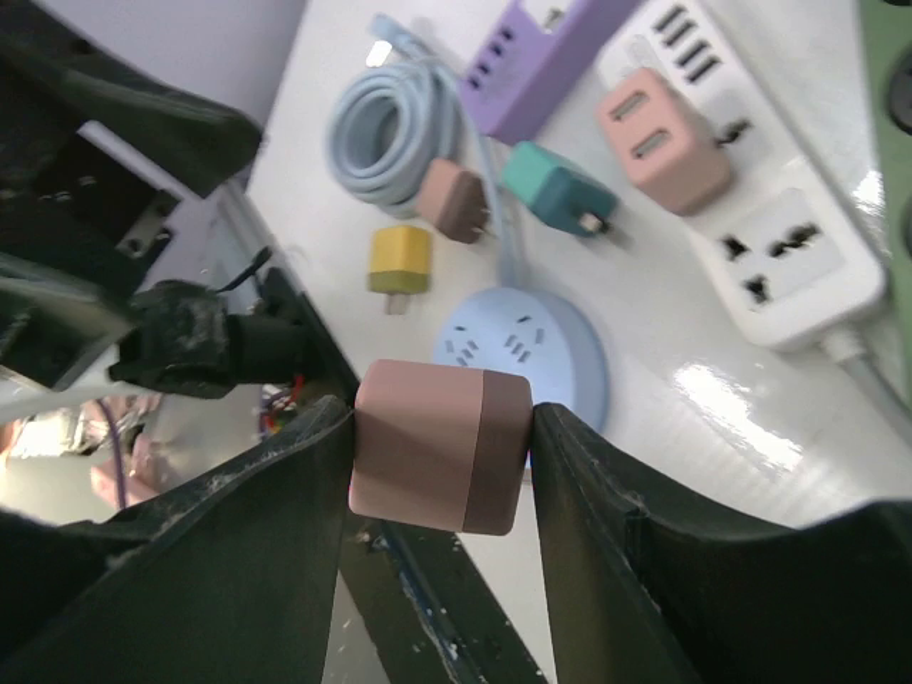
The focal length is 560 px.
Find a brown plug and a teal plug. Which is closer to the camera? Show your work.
Brown plug: pixel (456, 200), depth ~ 33.5 cm
Teal plug: pixel (563, 193), depth ~ 26.1 cm
Compare the depths: 26.1 < 33.5
Closer: teal plug
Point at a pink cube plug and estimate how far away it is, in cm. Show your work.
Pixel: (442, 445)
Opposite edges: (430, 528), (448, 367)
Size in the image = sqrt((448 - 430)**2 + (528 - 367)**2) = 162 px
True size ~ 4.2 cm
Depth = focal length * true size / size in the image = 560 * 4.2 / 162 = 14.5 cm
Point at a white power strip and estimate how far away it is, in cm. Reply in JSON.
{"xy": [763, 271], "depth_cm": 20.3}
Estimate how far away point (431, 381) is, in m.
0.145
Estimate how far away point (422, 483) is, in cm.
14.2
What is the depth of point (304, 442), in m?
0.103
